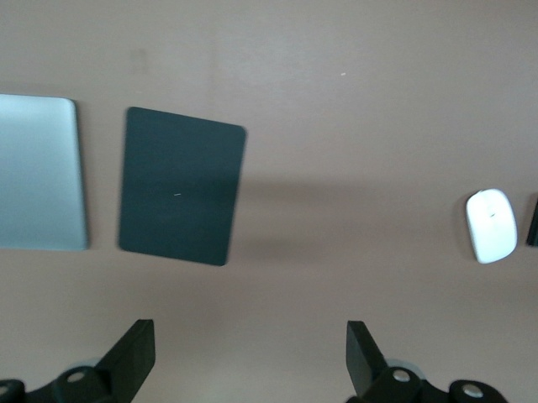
- Gripper shoves the white mouse sideways, camera view: which way does it go, left or right?
= right
- If the camera photo were rotated 360 degrees, which side of the silver laptop would the white mouse appear on: left or right?
= right
- If a marble started at the silver laptop and rolled straight toward the left edge of the photo, would it cross the photo's centre line?
= no
